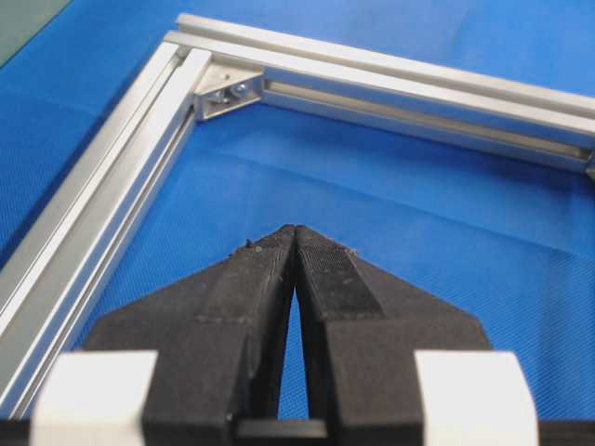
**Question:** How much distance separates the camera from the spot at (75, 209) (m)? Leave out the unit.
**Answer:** 0.238

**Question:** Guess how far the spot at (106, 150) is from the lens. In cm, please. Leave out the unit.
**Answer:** 25.9

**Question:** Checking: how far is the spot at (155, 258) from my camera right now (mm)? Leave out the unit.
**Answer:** 261

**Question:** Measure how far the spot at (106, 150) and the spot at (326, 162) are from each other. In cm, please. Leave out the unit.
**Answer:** 10.9

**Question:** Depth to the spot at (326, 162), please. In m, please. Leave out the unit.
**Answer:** 0.303

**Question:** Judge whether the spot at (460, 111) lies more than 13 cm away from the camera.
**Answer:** yes

